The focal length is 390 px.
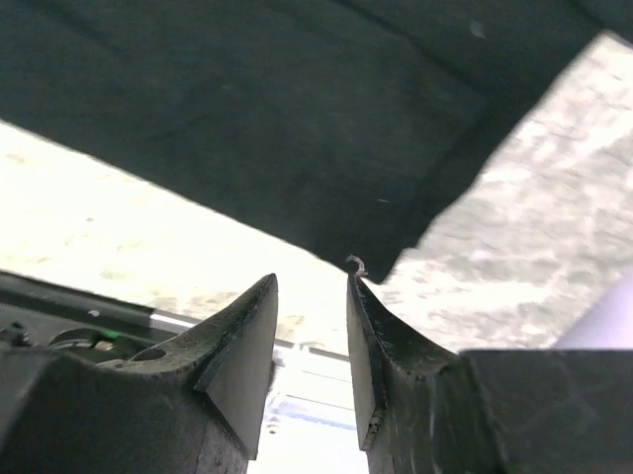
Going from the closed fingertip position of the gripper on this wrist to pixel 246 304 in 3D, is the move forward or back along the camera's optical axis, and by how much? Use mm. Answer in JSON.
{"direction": "back", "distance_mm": 38}

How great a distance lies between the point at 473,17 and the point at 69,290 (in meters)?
0.239

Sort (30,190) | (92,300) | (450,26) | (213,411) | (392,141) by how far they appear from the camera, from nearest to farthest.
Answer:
(213,411) → (450,26) → (392,141) → (30,190) → (92,300)

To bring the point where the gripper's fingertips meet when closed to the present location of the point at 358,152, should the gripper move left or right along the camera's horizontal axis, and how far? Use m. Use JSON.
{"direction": "right", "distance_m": 0.019}

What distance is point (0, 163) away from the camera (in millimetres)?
174

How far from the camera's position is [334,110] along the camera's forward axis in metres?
0.156

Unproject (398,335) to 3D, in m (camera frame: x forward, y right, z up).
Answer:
(0.088, 0.017, -0.023)

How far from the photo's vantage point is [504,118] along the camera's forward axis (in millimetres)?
158

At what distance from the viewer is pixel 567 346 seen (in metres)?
0.241

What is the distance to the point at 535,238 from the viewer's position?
0.626 ft

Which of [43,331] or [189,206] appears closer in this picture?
[189,206]

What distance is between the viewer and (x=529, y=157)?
16.8 cm

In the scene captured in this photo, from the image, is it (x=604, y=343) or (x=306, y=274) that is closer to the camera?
(x=306, y=274)

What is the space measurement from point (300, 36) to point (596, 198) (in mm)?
151

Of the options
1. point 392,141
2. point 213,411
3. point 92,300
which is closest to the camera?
point 213,411

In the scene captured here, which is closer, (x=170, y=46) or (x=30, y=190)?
(x=170, y=46)

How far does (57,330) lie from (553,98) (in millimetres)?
279

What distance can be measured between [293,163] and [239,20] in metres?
0.055

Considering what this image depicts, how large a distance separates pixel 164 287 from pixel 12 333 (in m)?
0.102

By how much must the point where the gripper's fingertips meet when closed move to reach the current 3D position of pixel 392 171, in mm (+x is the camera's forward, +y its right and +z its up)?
(14, 34, 45)

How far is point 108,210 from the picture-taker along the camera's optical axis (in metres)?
0.187

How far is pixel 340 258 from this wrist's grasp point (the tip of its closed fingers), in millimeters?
30

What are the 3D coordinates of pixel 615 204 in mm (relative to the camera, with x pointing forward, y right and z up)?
(180, 136, 14)

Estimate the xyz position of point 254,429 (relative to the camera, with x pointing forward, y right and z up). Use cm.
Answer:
(11.1, -2.0, -5.6)

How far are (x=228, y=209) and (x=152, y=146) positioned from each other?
4.1 centimetres

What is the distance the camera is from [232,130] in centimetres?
15.8

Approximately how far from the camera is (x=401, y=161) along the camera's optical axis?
6.40 inches
